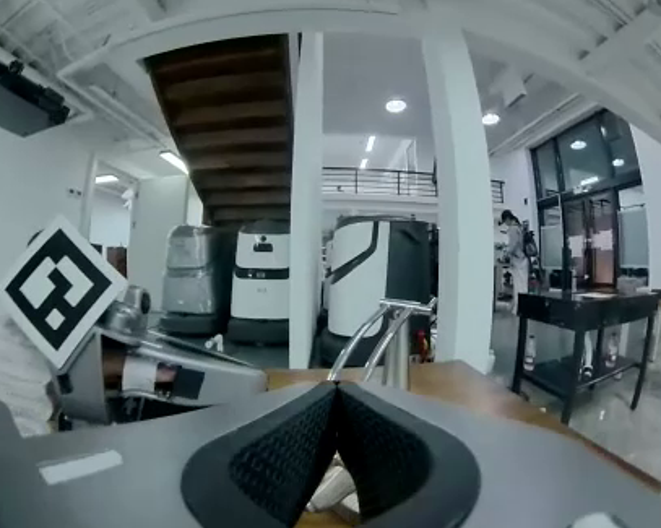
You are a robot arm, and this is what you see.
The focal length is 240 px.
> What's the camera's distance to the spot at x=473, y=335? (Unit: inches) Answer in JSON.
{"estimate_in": 42.8}
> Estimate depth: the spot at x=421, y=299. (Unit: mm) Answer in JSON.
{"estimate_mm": 1526}
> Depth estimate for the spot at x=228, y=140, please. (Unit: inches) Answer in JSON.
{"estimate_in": 82.3}
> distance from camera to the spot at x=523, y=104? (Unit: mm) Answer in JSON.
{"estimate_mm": 4003}
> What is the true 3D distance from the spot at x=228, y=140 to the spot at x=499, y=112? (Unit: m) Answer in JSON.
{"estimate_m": 6.000}
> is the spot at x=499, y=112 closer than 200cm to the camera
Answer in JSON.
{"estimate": false}
